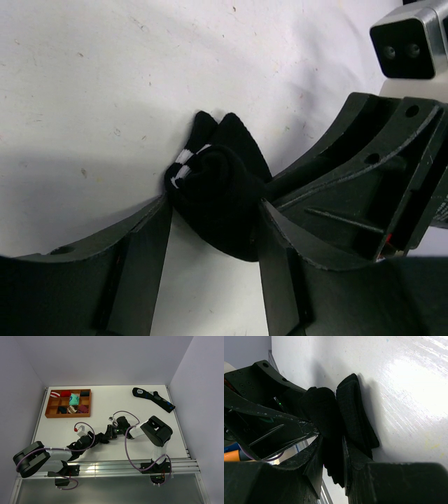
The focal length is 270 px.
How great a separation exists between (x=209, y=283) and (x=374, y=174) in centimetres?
12.4

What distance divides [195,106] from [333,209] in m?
0.10

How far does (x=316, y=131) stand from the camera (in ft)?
0.92

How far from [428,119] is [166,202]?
0.14 m

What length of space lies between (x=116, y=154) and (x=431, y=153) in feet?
0.54

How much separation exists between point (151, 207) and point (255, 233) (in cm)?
6.0

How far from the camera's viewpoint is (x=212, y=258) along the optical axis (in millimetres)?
183

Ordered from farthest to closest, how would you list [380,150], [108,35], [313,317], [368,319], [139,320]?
1. [380,150]
2. [108,35]
3. [139,320]
4. [313,317]
5. [368,319]

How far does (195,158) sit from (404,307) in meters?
0.13

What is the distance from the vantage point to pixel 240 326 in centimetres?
21.0

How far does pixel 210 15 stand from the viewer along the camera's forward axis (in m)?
0.17

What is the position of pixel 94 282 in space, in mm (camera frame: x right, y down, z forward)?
(-30, 27, 64)

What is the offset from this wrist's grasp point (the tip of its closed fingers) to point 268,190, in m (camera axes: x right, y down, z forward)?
(0.034, -0.005, 0.019)

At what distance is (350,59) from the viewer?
1.095 feet

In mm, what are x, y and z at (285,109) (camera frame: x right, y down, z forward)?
(53, -52, 235)

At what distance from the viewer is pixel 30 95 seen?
0.10 m

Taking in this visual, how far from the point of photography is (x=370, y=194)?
16.1 centimetres

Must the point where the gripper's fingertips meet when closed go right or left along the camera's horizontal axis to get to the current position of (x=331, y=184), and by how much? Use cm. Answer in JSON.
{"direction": "right", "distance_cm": 6.8}

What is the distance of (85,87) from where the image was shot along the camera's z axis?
0.392ft

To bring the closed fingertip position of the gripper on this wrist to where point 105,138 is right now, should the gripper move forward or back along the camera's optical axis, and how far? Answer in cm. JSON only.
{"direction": "back", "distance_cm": 2.2}

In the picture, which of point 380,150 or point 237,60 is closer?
point 380,150

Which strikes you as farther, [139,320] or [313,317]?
[139,320]

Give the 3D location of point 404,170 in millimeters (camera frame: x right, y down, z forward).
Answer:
(100, 0, 150)

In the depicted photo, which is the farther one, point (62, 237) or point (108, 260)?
point (62, 237)

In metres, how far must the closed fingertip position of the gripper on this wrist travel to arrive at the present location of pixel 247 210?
0.02

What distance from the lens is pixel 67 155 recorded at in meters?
0.12

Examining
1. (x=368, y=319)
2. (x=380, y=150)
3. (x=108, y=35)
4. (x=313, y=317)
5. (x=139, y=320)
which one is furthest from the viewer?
(x=380, y=150)
